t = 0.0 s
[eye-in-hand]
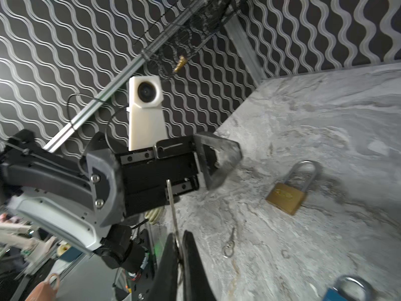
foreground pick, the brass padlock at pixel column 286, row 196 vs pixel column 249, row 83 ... The brass padlock at pixel column 286, row 196
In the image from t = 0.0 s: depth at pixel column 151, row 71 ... 24 inches
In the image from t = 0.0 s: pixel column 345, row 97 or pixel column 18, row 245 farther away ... Pixel column 18, row 245
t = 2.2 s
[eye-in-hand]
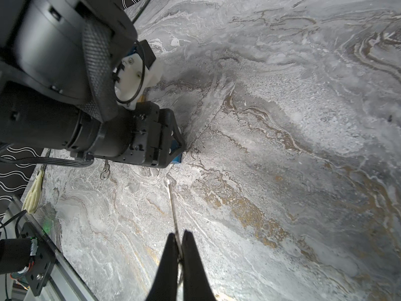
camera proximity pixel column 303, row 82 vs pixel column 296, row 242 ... Pixel column 296, row 242
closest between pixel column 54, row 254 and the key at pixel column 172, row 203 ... The key at pixel column 172, row 203
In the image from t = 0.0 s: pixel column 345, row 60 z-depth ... 21 inches
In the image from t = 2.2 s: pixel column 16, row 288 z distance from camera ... 13 inches
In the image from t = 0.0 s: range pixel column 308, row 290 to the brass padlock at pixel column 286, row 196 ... 5 inches
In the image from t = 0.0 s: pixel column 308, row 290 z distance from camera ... 10 inches
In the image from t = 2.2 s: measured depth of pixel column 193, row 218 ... 9 inches
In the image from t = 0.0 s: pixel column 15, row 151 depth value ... 9 inches
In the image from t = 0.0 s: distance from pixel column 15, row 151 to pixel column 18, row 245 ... 46 inches
